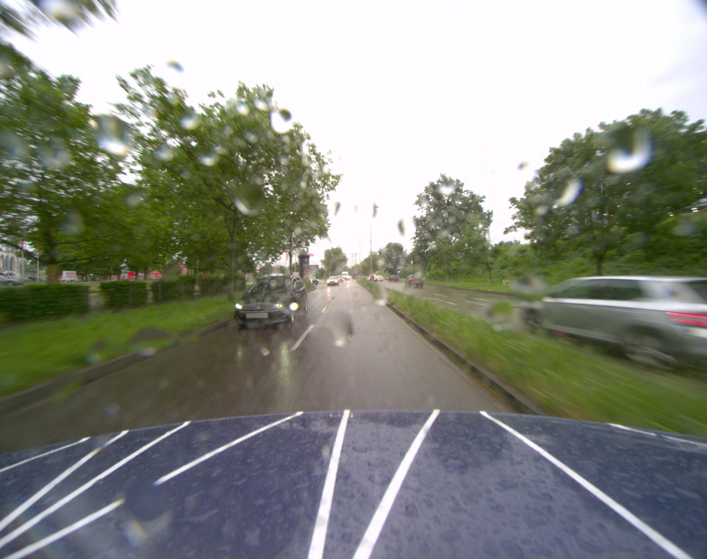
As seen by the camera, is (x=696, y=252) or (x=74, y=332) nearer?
(x=74, y=332)

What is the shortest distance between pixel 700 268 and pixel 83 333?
31893 mm

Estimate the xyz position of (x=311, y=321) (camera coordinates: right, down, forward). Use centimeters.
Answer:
(-159, 157, 989)

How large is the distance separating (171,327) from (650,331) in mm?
10159

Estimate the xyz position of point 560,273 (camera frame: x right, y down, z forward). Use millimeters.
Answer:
(21488, -583, 28213)

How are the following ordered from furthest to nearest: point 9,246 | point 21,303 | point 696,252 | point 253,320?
point 696,252, point 9,246, point 21,303, point 253,320

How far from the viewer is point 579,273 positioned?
2631 centimetres

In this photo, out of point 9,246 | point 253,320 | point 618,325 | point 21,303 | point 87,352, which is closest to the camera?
point 618,325

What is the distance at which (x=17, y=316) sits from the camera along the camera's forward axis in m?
10.6

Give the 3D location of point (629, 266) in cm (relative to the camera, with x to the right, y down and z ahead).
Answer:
(2260, -109, 2233)

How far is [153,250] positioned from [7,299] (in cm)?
1384

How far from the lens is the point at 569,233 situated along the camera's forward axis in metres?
17.4

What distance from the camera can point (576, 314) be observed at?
212 inches

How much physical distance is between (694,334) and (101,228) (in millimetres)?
20857

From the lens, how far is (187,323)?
7915mm

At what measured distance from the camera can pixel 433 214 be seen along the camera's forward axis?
5087cm

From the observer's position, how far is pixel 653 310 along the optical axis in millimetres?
4172

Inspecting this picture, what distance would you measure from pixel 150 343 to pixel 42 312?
10453 mm

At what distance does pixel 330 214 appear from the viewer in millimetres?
16112

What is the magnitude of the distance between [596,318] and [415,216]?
5103 cm

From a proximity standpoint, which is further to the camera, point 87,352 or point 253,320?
point 253,320

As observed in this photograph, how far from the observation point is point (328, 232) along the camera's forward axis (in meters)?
27.8

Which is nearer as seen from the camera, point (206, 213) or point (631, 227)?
point (206, 213)
